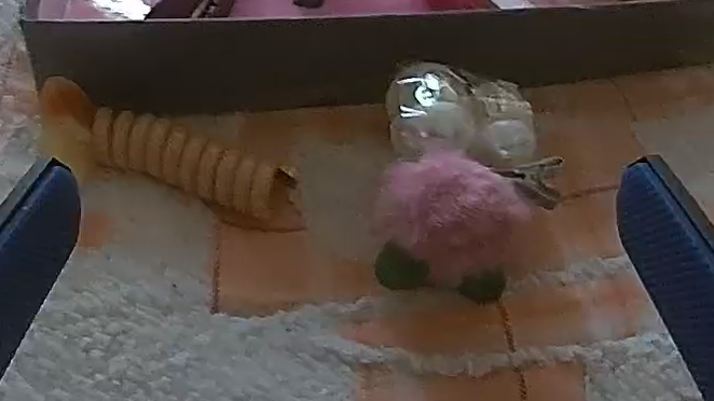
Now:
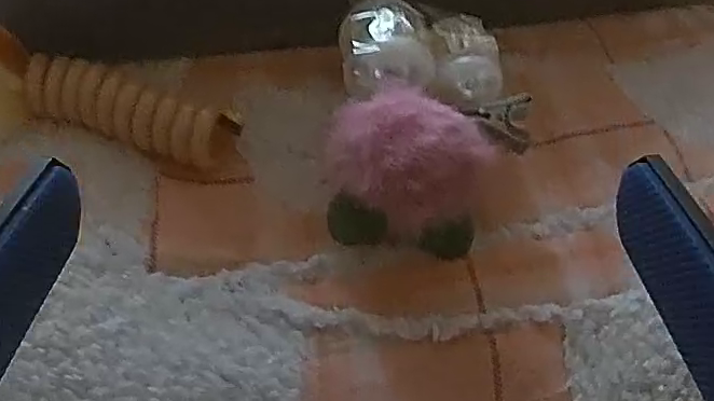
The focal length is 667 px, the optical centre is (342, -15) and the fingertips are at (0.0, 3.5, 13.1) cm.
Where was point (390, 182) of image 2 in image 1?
[434, 237]
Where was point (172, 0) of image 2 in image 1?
[228, 59]
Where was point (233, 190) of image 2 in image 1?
[288, 238]
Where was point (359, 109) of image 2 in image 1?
[408, 169]
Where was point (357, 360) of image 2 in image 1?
[400, 393]
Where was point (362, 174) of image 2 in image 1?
[411, 229]
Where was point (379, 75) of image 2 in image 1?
[424, 137]
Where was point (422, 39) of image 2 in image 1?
[464, 104]
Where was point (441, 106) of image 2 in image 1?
[481, 167]
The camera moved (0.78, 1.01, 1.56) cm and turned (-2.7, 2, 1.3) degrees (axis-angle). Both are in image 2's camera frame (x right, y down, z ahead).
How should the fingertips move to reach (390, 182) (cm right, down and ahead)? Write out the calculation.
Match in image 1: (434, 237)
Lens distortion: too large to triangulate
Depth ≈ 13.5 cm
Right of the camera = (x - centre x) · depth / focal length = (390 - 342) · 13.5 / 667 = 1.0 cm
Down from the camera = (y - centre y) · depth / focal length = (182 - (-15)) · 13.5 / 667 = 4.0 cm
From the fingertips = (right, down, depth) - fingertips = (1.0, 4.0, 13.5) - (0.0, 3.5, 13.1) = (1.0, 0.5, 0.4) cm
Would the fingertips close on that exact spot? yes
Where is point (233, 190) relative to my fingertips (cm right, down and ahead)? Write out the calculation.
Match in image 1: (288, 238)
Lens distortion: small
Without the rotation = (288, 238) rotated by (2.7, -2, -1.3) degrees = (271, 205)
Parallax in x = 271 - 233 = 38 px
Pixels from centre = 271 - 342 = -71 px
Depth = (focal length · move right - pixels from centre · move ahead) / parallax = (667 · 0.78 - (-71) · 1.56) / 38 = (520.26 - (-110.76)) / 38 = 631.02 / 38 = 16.6 cm
Right of the camera ≈ -2.8 cm
Down from the camera ≈ 5.3 cm
From the fingertips = (right, down, depth) - fingertips = (-2.8, 5.3, 16.6) - (0.0, 3.5, 13.1) = (-2.8, 1.8, 3.5) cm
Would the fingertips close on that exact spot? no
